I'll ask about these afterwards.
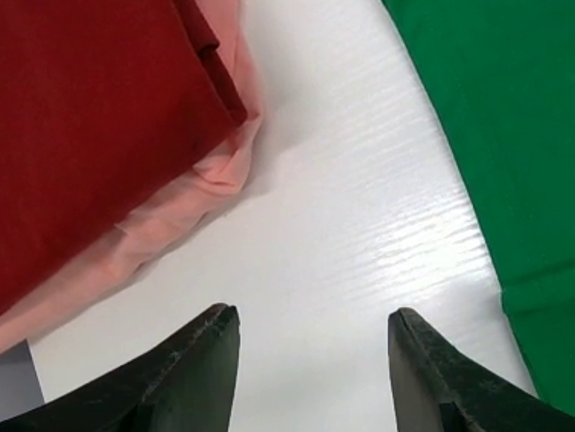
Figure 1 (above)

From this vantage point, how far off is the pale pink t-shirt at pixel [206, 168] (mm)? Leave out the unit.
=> 268
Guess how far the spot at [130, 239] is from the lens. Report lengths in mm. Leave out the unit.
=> 293
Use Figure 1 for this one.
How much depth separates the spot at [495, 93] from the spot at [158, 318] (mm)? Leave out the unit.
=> 74
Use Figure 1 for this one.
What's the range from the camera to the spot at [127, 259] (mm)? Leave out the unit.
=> 303
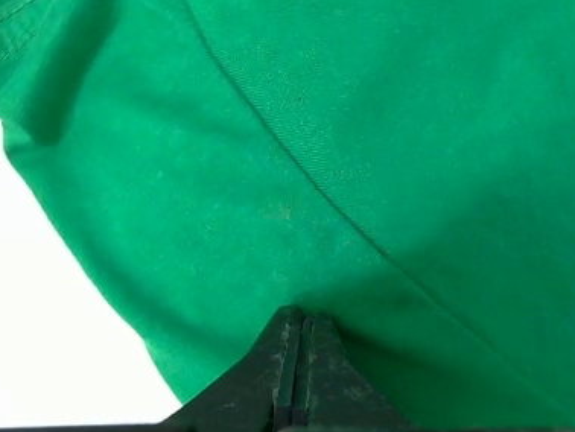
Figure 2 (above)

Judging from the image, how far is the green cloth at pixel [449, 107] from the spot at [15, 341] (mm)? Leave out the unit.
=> 159
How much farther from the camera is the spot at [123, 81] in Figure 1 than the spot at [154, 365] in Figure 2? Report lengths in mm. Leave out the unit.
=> 74
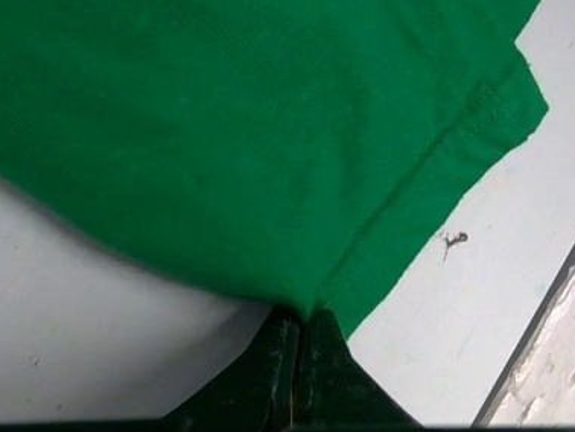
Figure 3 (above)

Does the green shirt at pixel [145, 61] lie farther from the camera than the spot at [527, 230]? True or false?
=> False
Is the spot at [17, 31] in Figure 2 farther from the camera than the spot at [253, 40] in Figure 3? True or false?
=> True
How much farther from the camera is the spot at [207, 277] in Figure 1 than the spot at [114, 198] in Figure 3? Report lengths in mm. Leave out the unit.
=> 190
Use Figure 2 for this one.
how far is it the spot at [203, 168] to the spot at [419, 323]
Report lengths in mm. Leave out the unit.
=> 68
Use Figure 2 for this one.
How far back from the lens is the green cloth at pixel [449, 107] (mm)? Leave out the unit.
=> 130
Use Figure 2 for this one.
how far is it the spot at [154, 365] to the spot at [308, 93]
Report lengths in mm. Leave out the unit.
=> 88
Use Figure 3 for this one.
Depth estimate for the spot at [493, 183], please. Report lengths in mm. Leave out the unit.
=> 198
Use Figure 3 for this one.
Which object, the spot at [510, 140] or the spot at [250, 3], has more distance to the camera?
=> spot at [510, 140]
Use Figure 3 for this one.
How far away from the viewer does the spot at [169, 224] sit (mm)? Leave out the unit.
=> 122
